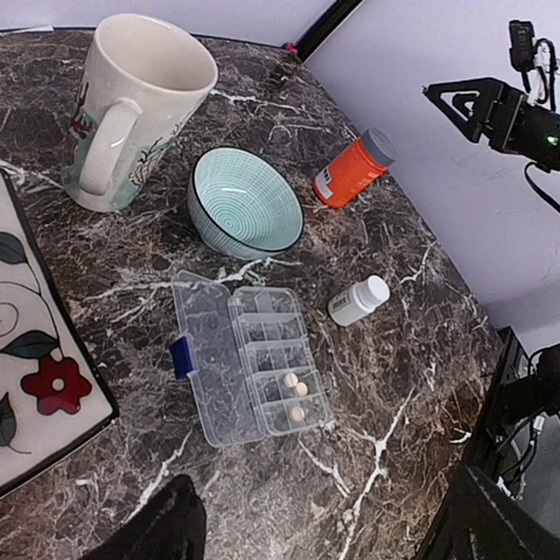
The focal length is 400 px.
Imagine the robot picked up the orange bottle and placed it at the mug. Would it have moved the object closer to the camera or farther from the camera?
closer
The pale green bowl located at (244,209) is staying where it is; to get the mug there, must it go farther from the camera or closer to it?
farther
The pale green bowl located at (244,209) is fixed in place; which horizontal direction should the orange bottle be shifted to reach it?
left
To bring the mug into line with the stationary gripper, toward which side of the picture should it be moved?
right
